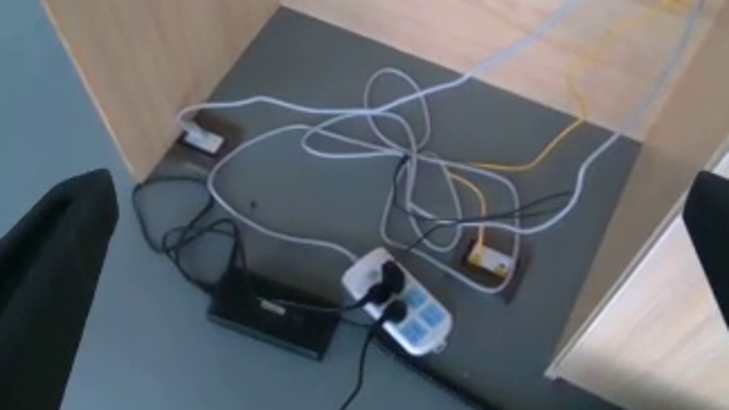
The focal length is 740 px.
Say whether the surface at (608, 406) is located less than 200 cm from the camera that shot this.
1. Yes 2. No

1

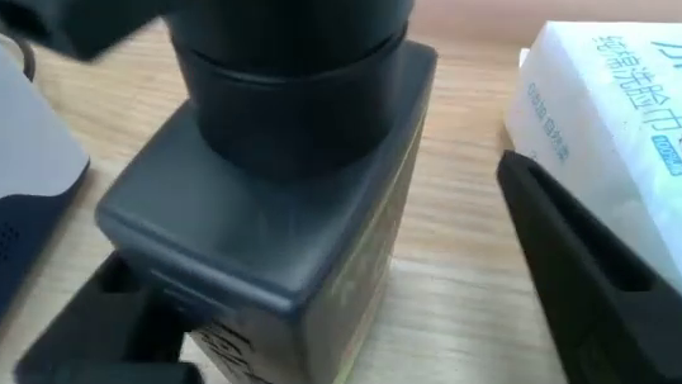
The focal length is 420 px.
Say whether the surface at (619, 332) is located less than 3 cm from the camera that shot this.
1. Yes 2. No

2

